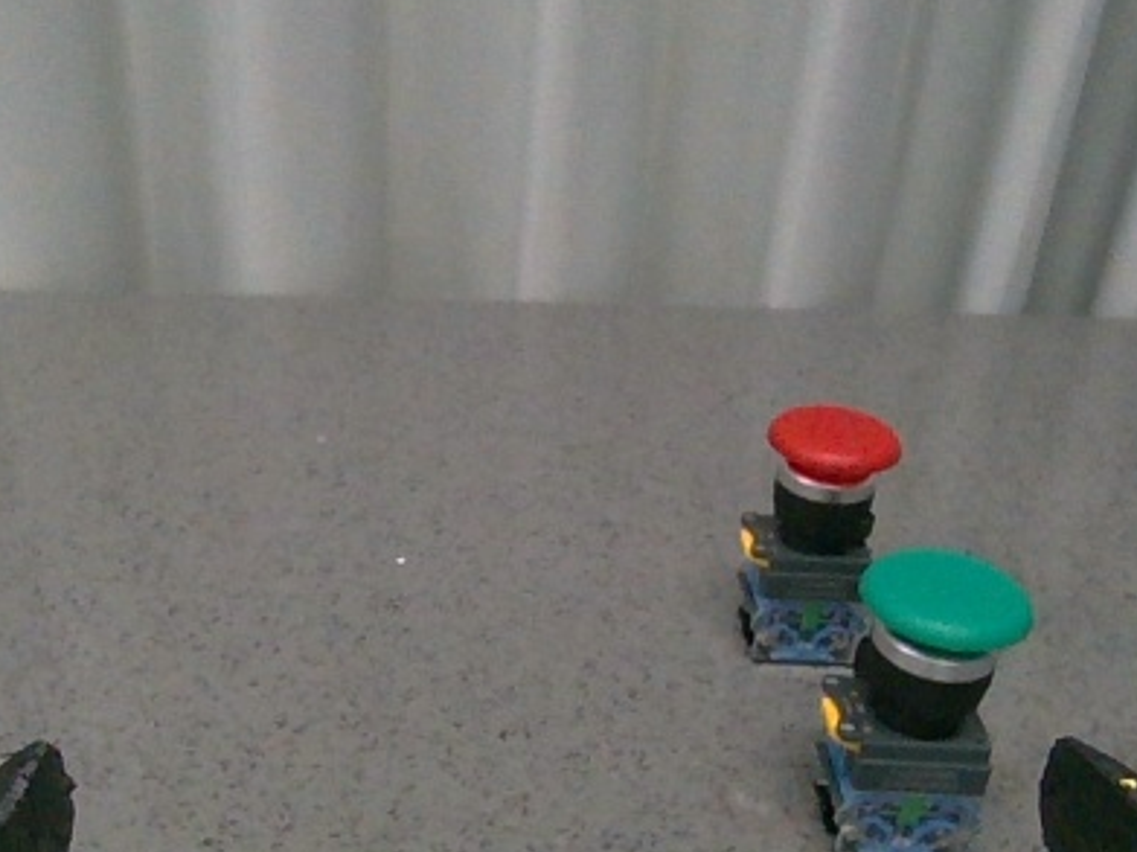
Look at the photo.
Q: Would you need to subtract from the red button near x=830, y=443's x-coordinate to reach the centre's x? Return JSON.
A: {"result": "yes"}
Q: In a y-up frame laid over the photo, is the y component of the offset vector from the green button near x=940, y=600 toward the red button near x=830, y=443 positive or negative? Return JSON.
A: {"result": "positive"}
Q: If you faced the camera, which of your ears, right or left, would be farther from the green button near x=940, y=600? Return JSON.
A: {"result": "right"}
